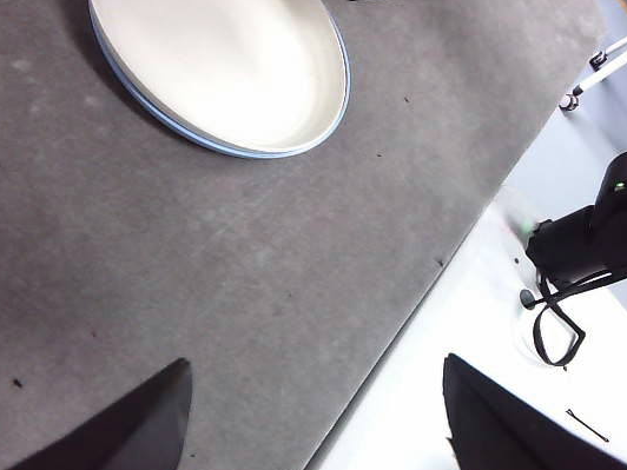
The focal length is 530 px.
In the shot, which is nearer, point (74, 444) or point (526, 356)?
point (74, 444)

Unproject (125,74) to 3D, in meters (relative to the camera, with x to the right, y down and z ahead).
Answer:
(-0.119, -0.102, 0.344)

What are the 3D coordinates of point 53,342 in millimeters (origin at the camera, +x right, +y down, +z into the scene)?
(-137, 57, 285)

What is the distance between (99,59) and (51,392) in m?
0.213

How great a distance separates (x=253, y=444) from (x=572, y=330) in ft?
1.139

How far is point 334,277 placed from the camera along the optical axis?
15.55 inches

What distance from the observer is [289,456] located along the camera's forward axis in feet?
1.079

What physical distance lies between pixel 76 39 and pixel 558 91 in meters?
0.557

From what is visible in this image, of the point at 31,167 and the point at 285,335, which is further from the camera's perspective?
the point at 285,335

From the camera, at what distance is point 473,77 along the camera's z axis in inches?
22.89

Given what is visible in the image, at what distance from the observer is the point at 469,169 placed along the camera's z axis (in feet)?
1.713

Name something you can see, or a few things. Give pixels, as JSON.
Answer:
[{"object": "tripod", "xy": [615, 61]}]

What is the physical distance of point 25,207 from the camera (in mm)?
301

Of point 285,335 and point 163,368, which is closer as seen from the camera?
point 163,368

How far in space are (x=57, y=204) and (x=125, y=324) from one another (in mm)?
80

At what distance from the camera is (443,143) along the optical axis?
0.516 metres

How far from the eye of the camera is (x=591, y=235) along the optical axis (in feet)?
1.518

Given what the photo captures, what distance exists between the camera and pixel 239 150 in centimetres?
37.1
